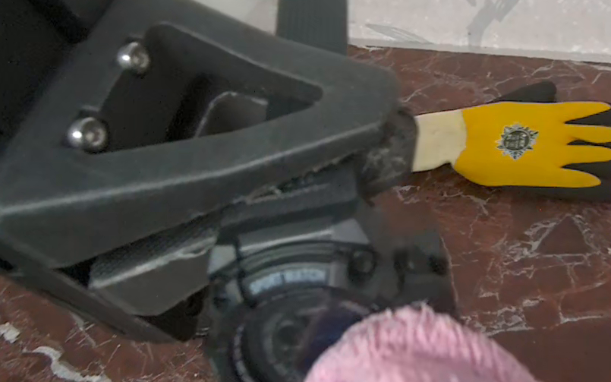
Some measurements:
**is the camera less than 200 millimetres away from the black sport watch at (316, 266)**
yes

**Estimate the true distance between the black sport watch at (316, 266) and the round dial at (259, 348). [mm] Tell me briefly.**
It's about 20 millimetres.

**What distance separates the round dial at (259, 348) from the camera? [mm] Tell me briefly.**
It's roughly 106 millimetres from the lens.

